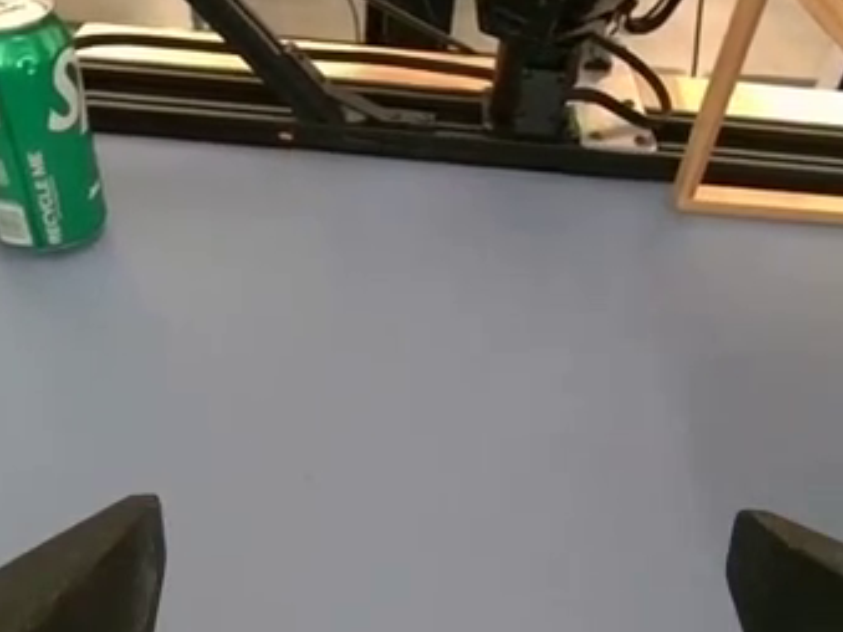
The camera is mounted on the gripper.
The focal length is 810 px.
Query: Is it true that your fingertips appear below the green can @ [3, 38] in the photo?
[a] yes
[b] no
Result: a
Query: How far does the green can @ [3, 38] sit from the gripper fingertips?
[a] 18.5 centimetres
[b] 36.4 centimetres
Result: b
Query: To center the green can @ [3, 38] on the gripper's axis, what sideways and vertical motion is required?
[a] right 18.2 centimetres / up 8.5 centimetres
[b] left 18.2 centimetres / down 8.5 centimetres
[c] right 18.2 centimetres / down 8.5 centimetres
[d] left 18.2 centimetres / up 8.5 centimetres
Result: d
